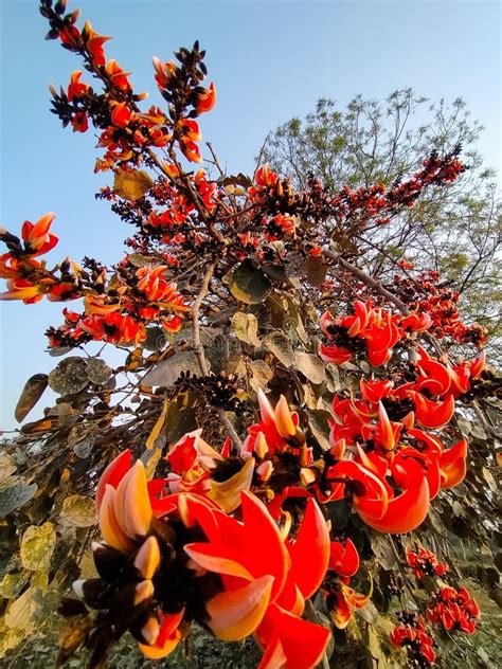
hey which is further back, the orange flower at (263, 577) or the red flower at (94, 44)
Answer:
red flower
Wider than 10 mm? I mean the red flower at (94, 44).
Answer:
yes
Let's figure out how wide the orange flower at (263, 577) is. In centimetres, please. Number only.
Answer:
5.6
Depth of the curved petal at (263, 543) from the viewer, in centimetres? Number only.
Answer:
18.9
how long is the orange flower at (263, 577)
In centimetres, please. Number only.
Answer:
8.6
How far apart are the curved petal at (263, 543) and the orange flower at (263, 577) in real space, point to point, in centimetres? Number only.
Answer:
1.5
